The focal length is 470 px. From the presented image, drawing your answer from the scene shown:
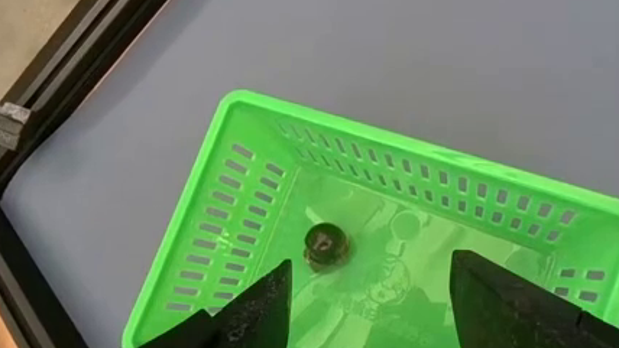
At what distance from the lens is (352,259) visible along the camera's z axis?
21.2 cm

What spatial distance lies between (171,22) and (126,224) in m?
0.124

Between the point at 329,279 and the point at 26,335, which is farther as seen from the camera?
the point at 26,335

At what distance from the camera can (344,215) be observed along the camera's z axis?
0.715 feet

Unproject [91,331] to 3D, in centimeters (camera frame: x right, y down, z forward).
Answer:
(-11.9, 8.6, 25.3)

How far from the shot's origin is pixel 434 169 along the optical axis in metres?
0.163

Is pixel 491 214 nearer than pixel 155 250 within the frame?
Yes

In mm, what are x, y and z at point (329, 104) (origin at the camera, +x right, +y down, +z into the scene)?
(10, -35, 237)

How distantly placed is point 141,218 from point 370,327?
5.51 inches

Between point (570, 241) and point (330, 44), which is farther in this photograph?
point (330, 44)

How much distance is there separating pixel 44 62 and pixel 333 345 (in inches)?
9.84

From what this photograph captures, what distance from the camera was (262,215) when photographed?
221 millimetres

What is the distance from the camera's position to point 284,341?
93 millimetres

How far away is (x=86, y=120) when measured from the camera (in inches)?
11.50

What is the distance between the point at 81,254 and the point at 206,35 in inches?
5.72

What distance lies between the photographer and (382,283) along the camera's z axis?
0.205 metres

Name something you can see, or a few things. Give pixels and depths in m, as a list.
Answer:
- green plastic basket [253,175]: 0.209 m
- black metal frame rail [68,52]: 0.294 m
- grey-blue bench [502,59]: 0.213 m

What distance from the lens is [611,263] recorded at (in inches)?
5.33
